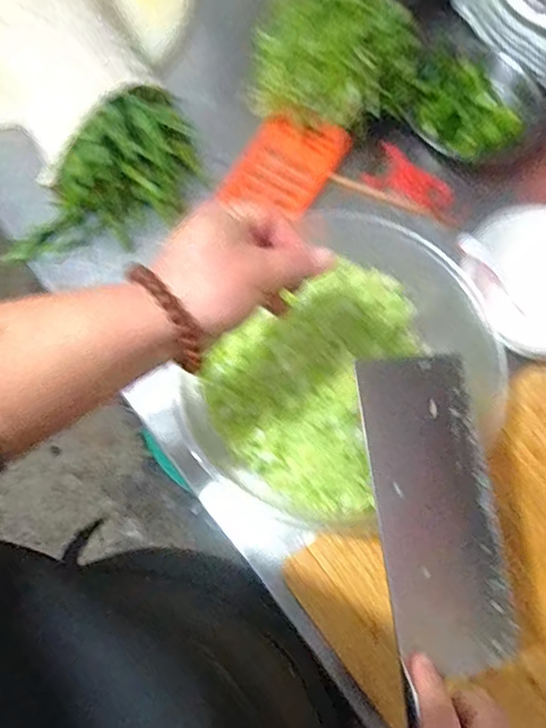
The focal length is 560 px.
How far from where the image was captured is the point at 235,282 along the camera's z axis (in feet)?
1.172

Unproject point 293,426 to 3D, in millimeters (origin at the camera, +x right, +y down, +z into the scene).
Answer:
(19, 60, 509)

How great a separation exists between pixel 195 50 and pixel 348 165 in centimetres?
25.3

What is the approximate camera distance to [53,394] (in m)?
0.346

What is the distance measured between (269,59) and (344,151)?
0.125 metres

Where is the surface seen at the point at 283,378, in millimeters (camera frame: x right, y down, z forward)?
(11, 16, 512)

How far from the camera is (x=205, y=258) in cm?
35.9

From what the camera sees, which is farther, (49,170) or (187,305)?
(49,170)

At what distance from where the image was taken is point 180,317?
350mm

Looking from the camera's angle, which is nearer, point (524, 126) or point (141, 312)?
point (141, 312)

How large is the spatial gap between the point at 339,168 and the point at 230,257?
0.396 meters

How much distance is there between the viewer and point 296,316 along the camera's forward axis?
1.732 feet

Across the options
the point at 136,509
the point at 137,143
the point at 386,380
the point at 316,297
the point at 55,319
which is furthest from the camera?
the point at 136,509

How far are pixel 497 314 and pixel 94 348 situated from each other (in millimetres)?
428

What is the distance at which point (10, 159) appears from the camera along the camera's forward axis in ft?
2.418

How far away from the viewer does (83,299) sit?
0.353 metres

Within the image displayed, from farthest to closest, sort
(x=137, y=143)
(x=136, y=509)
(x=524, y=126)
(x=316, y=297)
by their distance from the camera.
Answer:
1. (x=136, y=509)
2. (x=524, y=126)
3. (x=137, y=143)
4. (x=316, y=297)

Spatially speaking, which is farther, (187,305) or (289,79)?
(289,79)

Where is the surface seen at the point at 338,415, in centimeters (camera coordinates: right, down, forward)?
(5.7, 4.8, 48.6)

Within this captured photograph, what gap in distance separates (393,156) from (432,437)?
0.432m

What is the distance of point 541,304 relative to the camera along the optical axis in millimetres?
584

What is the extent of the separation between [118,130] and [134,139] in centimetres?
1.9

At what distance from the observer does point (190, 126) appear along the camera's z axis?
0.699 meters
